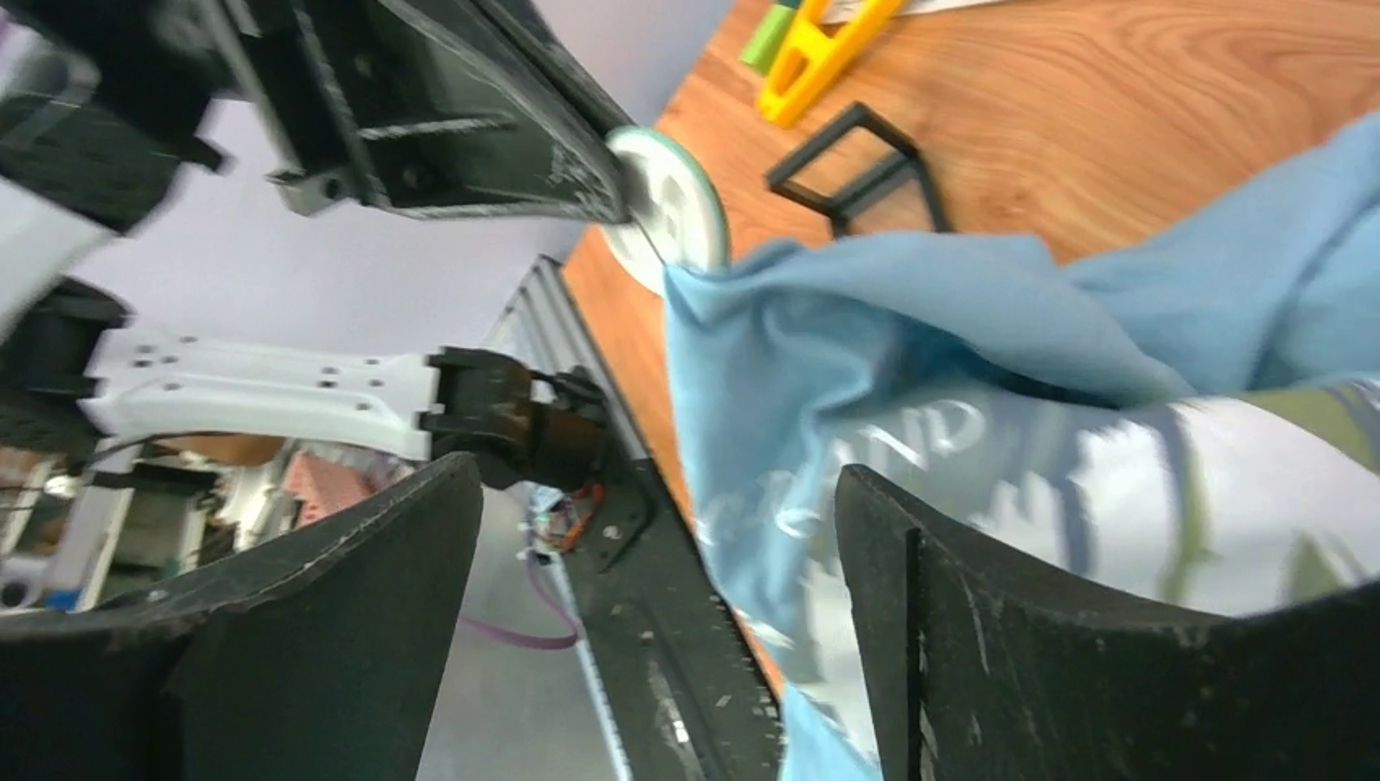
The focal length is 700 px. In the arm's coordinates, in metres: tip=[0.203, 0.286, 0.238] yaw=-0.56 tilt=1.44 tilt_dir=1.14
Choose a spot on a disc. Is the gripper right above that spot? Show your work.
Disc: at (677, 228)
Spot straight below the gripper: (1063, 614)
Error right in the picture ≈ 0.017 m (as if seen from straight overhead; perspective puts the point's pixel left of the landing spot)
Error up in the picture ≈ 0.052 m
Picture right, in the arm's axes = (cos(yaw), sin(yaw)) = (cos(-0.56), sin(-0.56)) = (0.847, -0.531)
Picture up, in the arm's axes = (-sin(yaw), cos(yaw)) = (0.531, 0.847)
Move = error right × picture right + error up × picture up = 0.017 × (0.847, -0.531) + 0.052 × (0.531, 0.847) = (0.042, 0.035) m
New position = tip + move = (0.203, 0.286) + (0.042, 0.035) = (0.245, 0.321) m
Length of the move = √(0.042² + 0.035²) = 0.055 m
Lined up (within 0.02 m)? 0.055 ≥ 0.02, so no
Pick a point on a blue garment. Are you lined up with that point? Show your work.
Blue garment: at (1224, 309)
Spot straight below the gripper: (1063, 614)
Error right in the picture ≈ 0.093 m
Error up in the picture ≈ 0.080 m
Picture right, in the arm's axes = (cos(yaw), sin(yaw)) = (cos(-0.56), sin(-0.56)) = (0.847, -0.531)
Picture up, in the arm's axes = (-sin(yaw), cos(yaw)) = (0.531, 0.847)
Move = error right × picture right + error up × picture up = 0.093 × (0.847, -0.531) + 0.080 × (0.531, 0.847) = (0.121, 0.018) m
New position = tip + move = (0.203, 0.286) + (0.121, 0.018) = (0.324, 0.304) m
Length of the move = √(0.121² + 0.018²) = 0.122 m
Lined up (within 0.02 m)? 0.122 ≥ 0.02, so no
